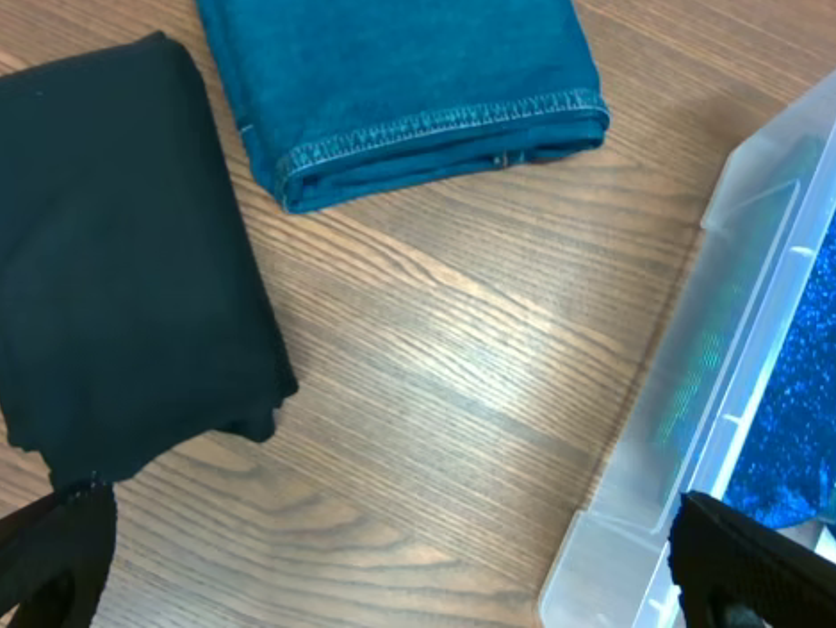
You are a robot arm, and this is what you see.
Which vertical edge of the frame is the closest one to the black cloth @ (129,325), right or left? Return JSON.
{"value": "left"}
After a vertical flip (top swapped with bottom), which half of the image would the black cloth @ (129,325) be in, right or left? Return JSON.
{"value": "left"}
